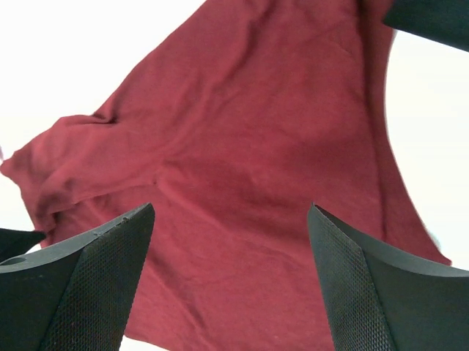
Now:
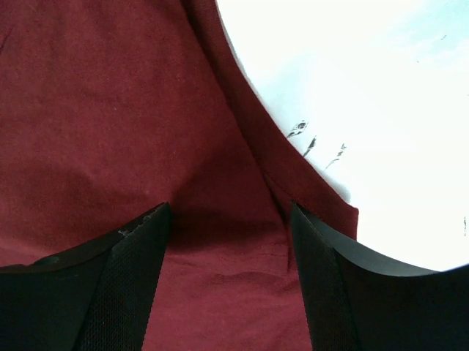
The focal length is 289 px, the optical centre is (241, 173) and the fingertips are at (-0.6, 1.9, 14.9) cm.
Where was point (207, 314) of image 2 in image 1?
[303, 309]
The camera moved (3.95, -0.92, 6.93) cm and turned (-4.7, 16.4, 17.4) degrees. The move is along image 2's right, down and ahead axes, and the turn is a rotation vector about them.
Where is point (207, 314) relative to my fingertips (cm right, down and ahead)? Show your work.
In image 1: (303, 309)
Lens distortion: small
Corrected for the turn = (303, 309) rotated by (4.7, -16.4, -17.4) degrees = (252, 266)
Disparity in y = 266 - 314 = -48 px
Pixels from centre = 266 - 173 = 93 px
Depth = (focal length * move down - pixels from centre * move ahead) / disparity = (289 * (-0.92) - 93 * 6.93) / (-48) = (-265.88 - 644.49) / (-48) = -910.37 / (-48) = 19.0 cm
Right of the camera = (x - centre x) * depth / focal length = (207 - 241) * 19.0 / 289 = -2.2 cm
Down from the camera = (y - centre y) * depth / focal length = (314 - 173) * 19.0 / 289 = 9.3 cm
From the fingertips = (right, down, depth) - fingertips = (-2.2, 9.3, 19.0) - (-0.6, 1.9, 14.9) = (-1.6, 7.4, 4.1) cm
Between the fingers? no
